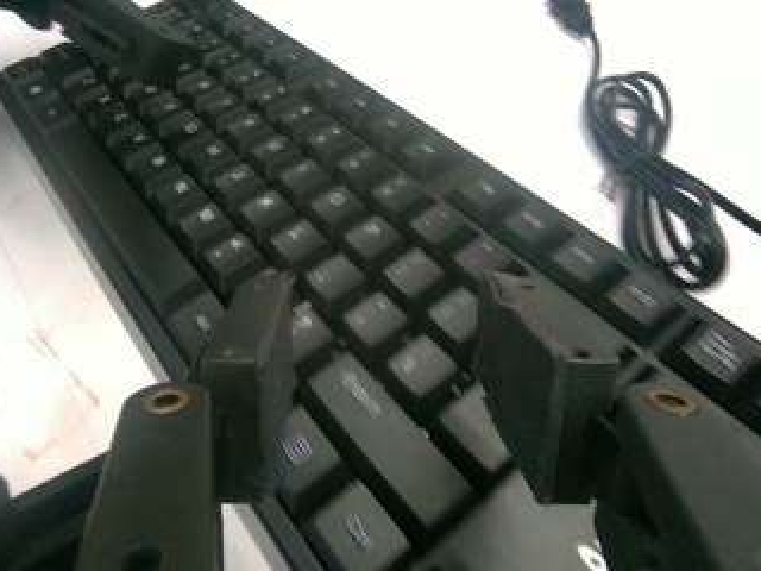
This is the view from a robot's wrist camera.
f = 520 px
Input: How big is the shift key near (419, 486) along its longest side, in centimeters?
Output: 4.5 centimeters
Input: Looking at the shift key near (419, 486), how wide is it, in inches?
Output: 0.7 inches
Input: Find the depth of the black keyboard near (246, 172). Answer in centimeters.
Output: 18.4 centimeters
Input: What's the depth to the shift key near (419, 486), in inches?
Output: 4.6 inches
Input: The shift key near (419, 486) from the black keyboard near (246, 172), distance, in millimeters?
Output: 121 millimeters
